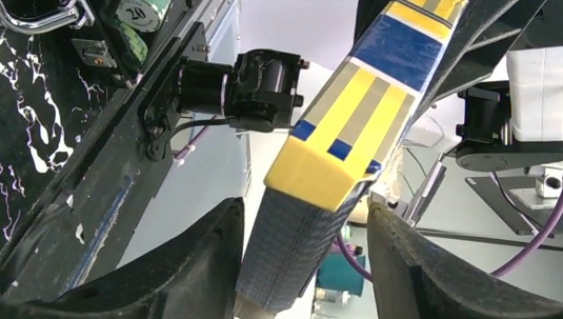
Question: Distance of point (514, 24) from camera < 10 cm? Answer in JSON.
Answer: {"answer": false}

